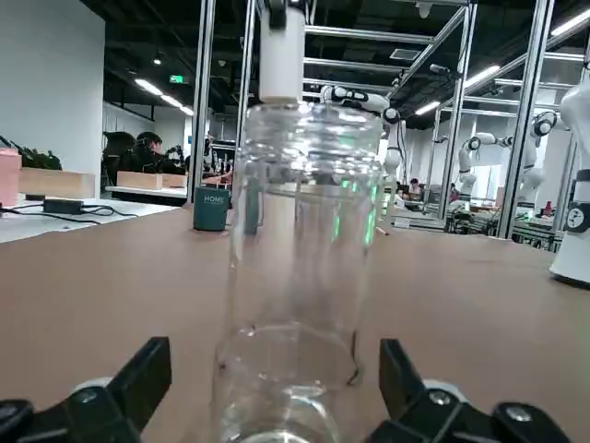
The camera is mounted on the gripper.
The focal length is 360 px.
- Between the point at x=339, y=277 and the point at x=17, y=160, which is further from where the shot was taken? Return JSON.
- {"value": "point at x=17, y=160"}
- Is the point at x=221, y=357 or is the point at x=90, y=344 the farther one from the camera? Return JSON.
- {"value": "point at x=90, y=344"}
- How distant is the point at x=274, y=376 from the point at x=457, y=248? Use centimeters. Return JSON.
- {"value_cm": 92.9}
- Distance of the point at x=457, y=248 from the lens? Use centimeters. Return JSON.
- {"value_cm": 95.9}
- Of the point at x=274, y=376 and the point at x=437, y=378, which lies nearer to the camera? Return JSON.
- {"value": "point at x=274, y=376"}
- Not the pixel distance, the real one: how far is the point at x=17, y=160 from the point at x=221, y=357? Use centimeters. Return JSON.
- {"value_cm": 111.6}
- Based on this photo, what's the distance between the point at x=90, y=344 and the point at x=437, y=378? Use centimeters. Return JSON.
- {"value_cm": 26.2}
